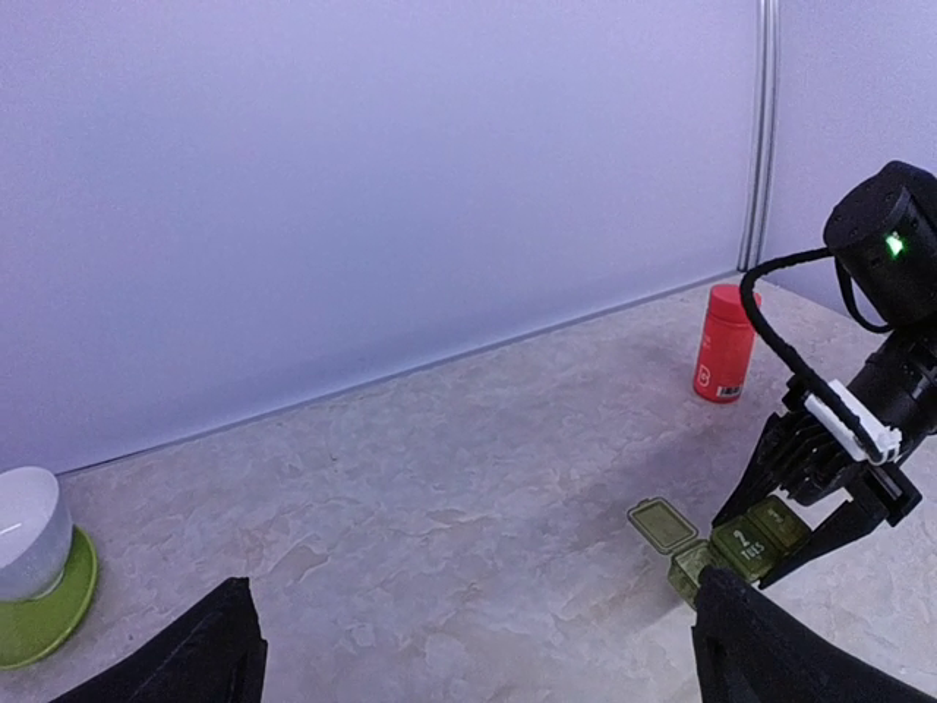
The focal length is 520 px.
Which half of the photo would you search to find the part of the green plate at column 53, row 611, right or left?
[A] left
[B] right
Answer: A
To set a sponge in the same half of the image as the part of the green plate at column 53, row 611, should the robot put it in the left or right half?
[A] right
[B] left
Answer: B
When the white bowl at column 34, row 511 is dragged toward the photo's centre, which side of it leads, left or right?
[A] right
[B] left
Answer: A
For the red bottle at column 726, row 344 to stay on its side of the gripper but get farther away, must it move right or left in the camera's view?
[A] left
[B] right
Answer: B
